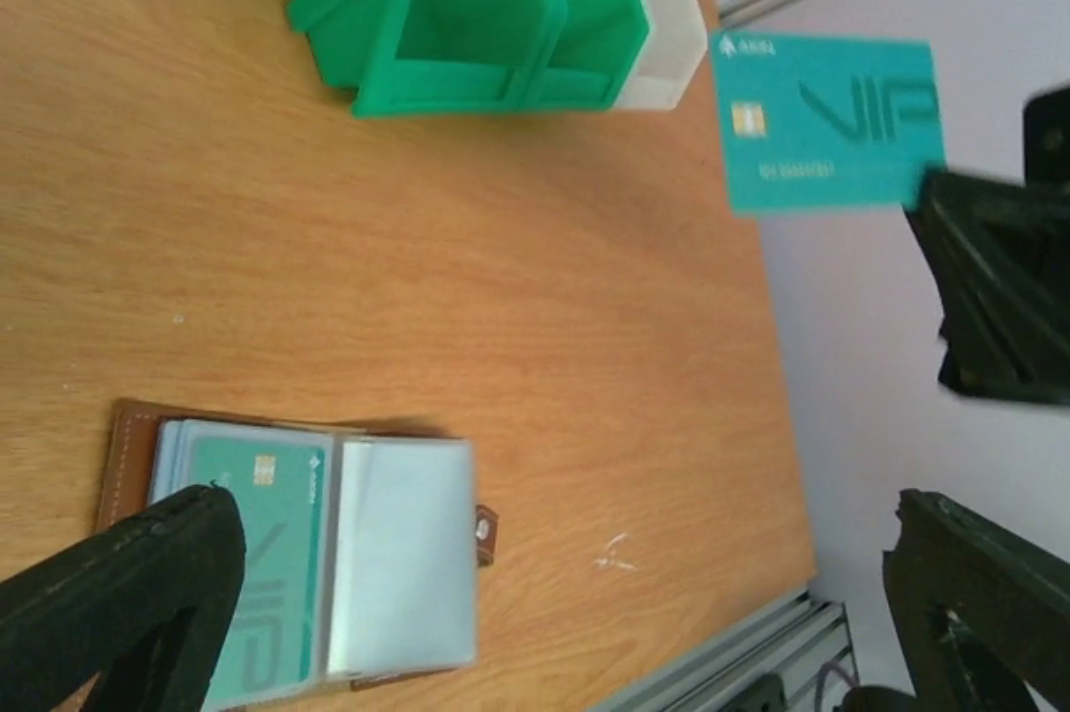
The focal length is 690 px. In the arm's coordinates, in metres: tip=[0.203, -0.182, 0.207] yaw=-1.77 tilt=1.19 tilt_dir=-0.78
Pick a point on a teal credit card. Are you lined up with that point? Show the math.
Teal credit card: pixel (829, 120)
Spot straight below the gripper: (28, 559)
Error right in the image ≈ 0.095 m
Error up in the image ≈ 0.119 m
Image right, in the arm's axes = (cos(yaw), sin(yaw)) = (cos(-1.77), sin(-1.77)) = (-0.198, -0.980)
Image up, in the arm's axes = (-sin(yaw), cos(yaw)) = (0.980, -0.198)
Move = error right · image right + error up · image up = 0.095 · (-0.198, -0.980) + 0.119 · (0.980, -0.198) = (0.098, -0.117) m
New position = tip + move = (0.203, -0.182) + (0.098, -0.117) = (0.301, -0.299) m
Distance to move = √(0.098² + (-0.117)²) = 0.153 m
Lined up (within 0.02 m)? 0.153 ≥ 0.02, so no
